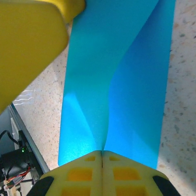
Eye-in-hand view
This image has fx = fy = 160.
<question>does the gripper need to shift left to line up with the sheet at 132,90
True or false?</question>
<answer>false</answer>
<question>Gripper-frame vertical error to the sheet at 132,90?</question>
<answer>up 3.2 cm</answer>
